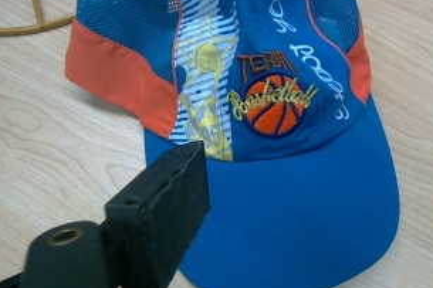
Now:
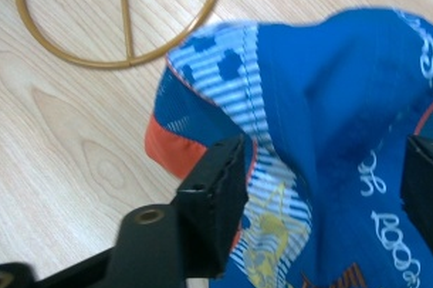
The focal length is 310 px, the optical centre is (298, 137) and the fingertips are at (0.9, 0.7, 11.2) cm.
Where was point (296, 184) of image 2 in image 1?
[220, 9]
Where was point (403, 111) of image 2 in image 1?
out of view
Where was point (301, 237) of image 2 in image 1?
[233, 46]
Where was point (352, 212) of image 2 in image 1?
[272, 37]
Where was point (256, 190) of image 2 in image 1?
[187, 34]
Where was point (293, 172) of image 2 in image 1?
[216, 0]
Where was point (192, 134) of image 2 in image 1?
[118, 35]
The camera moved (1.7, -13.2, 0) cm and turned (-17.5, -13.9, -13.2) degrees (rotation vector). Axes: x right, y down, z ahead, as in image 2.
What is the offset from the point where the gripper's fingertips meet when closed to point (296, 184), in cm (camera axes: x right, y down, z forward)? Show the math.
Same point in image 1: (220, 9)
Lens distortion: small
Corrected for the turn = (220, 9) rotated by (17.5, 13.9, 13.2) degrees = (338, -127)
Parallax in y = -127 - 184 = -311 px
Pixels from centre = -127 - 137 = -264 px
Depth = (focal length * move down - pixels from centre * move ahead) / parallax = (310 * (-13.2) - (-264) * 0) / (-311) = (-4092 - 0) / (-311) = -4092 / (-311) = 13.2 cm
Right of the camera = (x - centre x) * depth / focal length = (296 - 298) * 13.2 / 310 = -0.1 cm
Down from the camera = (y - centre y) * depth / focal length = (184 - 137) * 13.2 / 310 = 2.0 cm
From the fingertips = (right, down, depth) - fingertips = (-0.1, 2.0, 13.2) - (0.9, 0.7, 11.2) = (-1.0, 1.3, 2.0) cm
Between the fingers? no
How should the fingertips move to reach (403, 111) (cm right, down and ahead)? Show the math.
Same point in image 1: out of view, so can't triangulate
Depth by eye ≈ 12.2 cm
Right of the camera = (x - centre x) * depth / focal length = (403 - 298) * 12.2 / 310 = 4.1 cm
Down from the camera = (y - centre y) * depth / focal length = (111 - 137) * 12.2 / 310 = -1.0 cm
From the fingertips = (right, down, depth) - fingertips = (4.1, -1.0, 12.2) - (0.9, 0.7, 11.2) = (3.2, -1.7, 1.0) cm
Between the fingers? maybe
